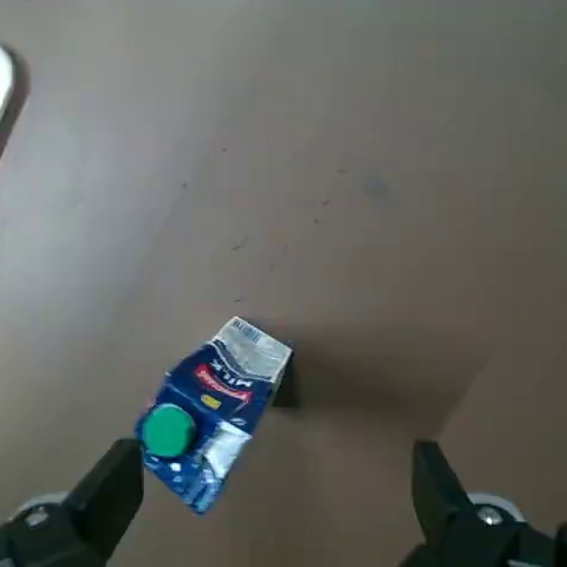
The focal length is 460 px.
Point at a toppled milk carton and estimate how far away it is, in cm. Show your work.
Location: (201, 419)
Edge pixels: (164, 383), (251, 434)
Span in the image = √((251 − 164)² + (434 − 383)²) = 101 px
True span ≈ 6.8 cm
Depth = focal length × true span / span in the image = 460 × 6.8 / 101 = 31.0 cm
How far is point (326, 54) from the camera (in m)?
0.454
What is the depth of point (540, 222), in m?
0.451
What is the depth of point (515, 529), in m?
0.094
